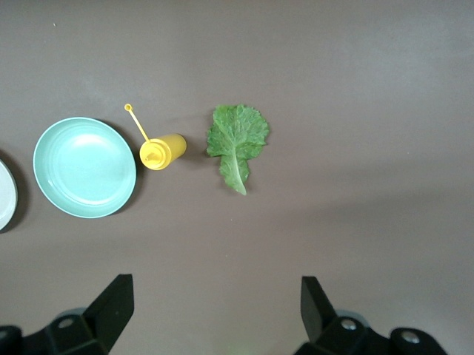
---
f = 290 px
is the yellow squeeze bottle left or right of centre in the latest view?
Left
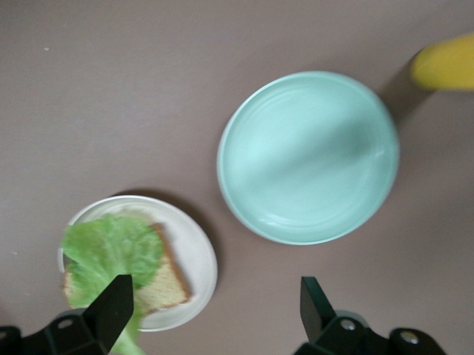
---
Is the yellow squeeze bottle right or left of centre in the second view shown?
Right
